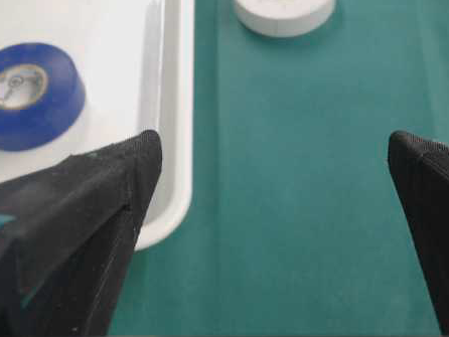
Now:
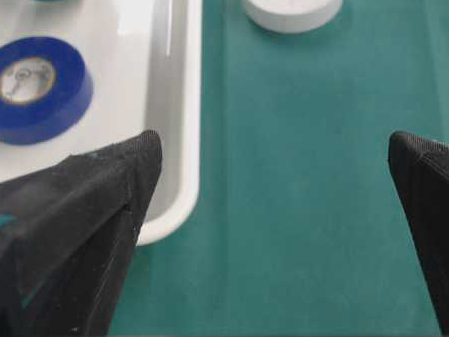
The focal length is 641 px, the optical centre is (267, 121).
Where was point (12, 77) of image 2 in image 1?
[5, 84]
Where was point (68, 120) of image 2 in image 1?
[60, 127]
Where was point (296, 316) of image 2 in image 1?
[290, 319]
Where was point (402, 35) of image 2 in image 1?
[394, 38]
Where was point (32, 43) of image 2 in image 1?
[25, 49]
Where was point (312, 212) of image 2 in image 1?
[305, 215]
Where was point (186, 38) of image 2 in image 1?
[178, 43]
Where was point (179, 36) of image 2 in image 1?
[172, 41]
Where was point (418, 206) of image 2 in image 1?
on the gripper
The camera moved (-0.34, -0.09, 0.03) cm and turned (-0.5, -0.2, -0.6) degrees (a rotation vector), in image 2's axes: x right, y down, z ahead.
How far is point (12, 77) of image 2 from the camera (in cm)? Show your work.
Same point in image 1: (5, 84)
Lens distortion: small
With the camera's turn undone = (5, 84) rotated by (0.5, 0.2, 0.6) degrees = (8, 76)
Shift in x = 8 − 12 = -4 px, too small to triangulate
Depth ≈ 41.6 cm
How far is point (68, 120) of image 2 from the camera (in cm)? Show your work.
Same point in image 1: (60, 127)
Lens distortion: small
With the camera's turn undone = (60, 127) rotated by (0.5, 0.2, 0.6) degrees = (62, 119)
Shift in x = 62 − 68 = -6 px, too small to triangulate
Depth ≈ 40.3 cm
